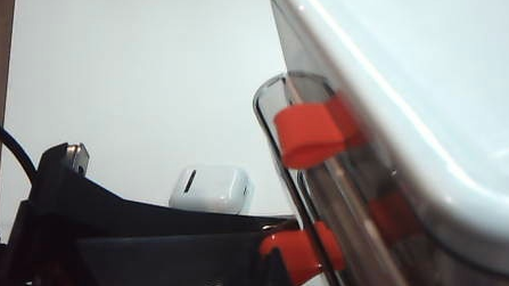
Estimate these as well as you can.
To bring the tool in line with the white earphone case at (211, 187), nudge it left.
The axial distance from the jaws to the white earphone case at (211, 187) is 21.8 centimetres.
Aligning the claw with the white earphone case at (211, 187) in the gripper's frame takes 7.0 centimetres left and 19.5 centimetres down.
